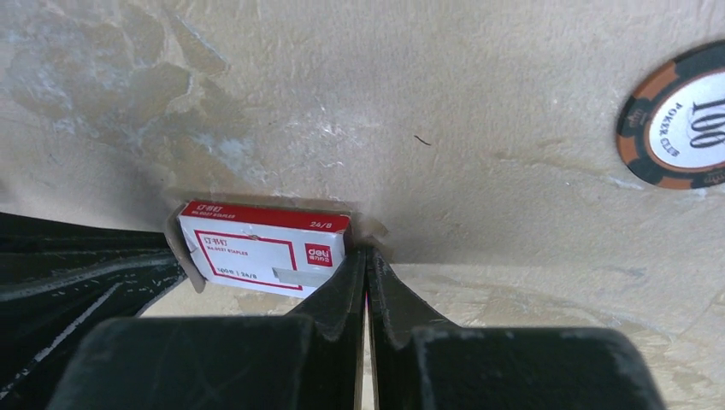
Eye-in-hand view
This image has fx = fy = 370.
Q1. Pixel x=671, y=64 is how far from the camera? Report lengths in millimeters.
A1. 89

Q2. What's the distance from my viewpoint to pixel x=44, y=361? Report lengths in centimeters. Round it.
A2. 12

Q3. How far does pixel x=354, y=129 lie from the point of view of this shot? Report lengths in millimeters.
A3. 120

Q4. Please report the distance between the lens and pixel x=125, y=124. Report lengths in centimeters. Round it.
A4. 14

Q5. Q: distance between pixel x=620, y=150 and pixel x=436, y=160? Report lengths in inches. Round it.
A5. 2

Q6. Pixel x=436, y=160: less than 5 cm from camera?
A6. No

